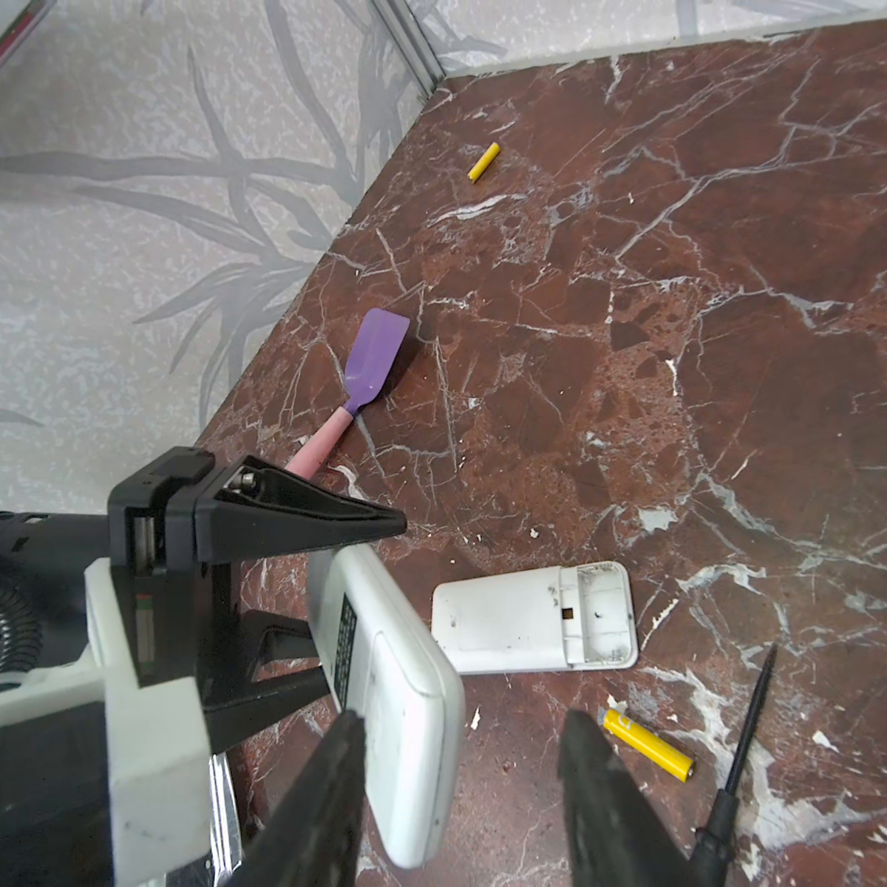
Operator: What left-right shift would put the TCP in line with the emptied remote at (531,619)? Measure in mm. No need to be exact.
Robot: right by 47
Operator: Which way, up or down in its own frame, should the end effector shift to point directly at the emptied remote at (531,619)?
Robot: down
